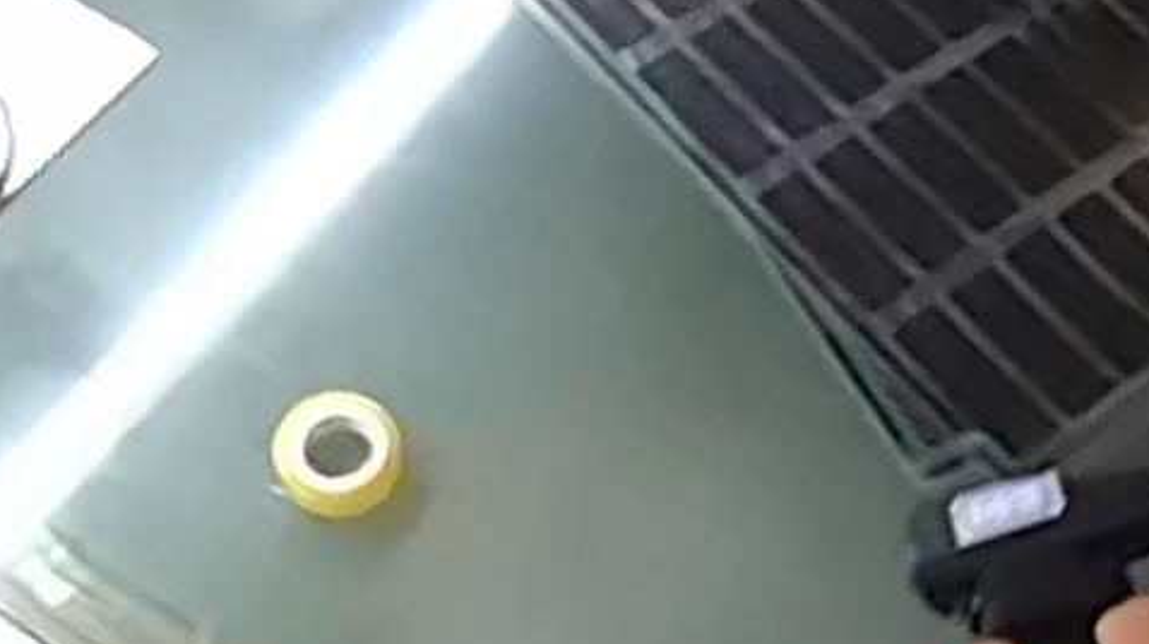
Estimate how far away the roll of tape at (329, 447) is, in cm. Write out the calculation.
Opposite edges: (268, 455), (405, 455)
True size ~ 4.9 cm
Size in pixels = 405 - 268 = 137 px
Focal length ~ 1720 px
Depth = focal length * true size / size in pixels = 1720 * 4.9 / 137 = 61.5 cm
